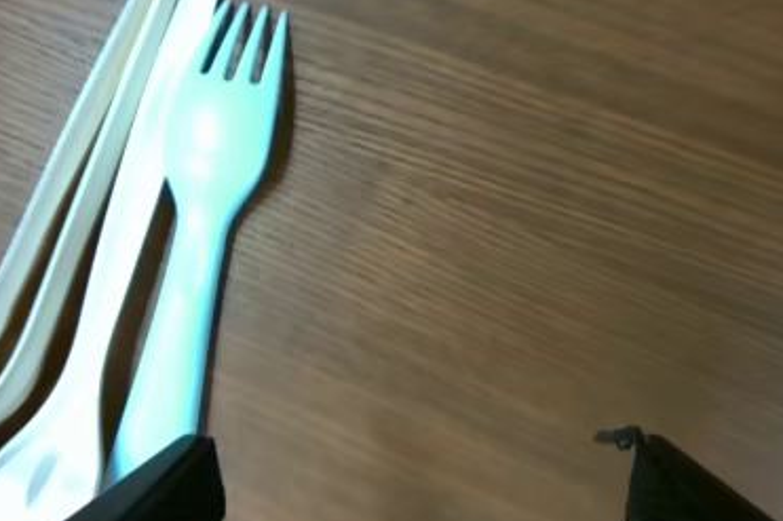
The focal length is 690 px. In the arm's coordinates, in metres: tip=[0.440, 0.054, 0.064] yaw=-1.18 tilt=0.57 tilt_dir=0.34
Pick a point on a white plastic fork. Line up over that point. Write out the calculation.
White plastic fork: at (224, 110)
Where the gripper would land: (414, 397)
Error right in the picture: about -0.047 m
Error up in the picture: about 0.069 m
Picture right, in the arm's axes = (cos(yaw), sin(yaw)) = (cos(-1.18), sin(-1.18)) = (0.381, -0.925)
Picture up, in the arm's axes = (-sin(yaw), cos(yaw)) = (0.925, 0.381)
Move = error right * picture right + error up * picture up = -0.047 * (0.381, -0.925) + 0.069 * (0.925, 0.381) = (0.046, 0.070) m
Goal = tip + move = (0.440, 0.054) + (0.046, 0.070) = (0.486, 0.124) m
Distance to move = sqrt(0.046^2 + 0.070^2) = 0.084 m
Lined up already (within 0.02 m)? 0.084 >= 0.02, so no
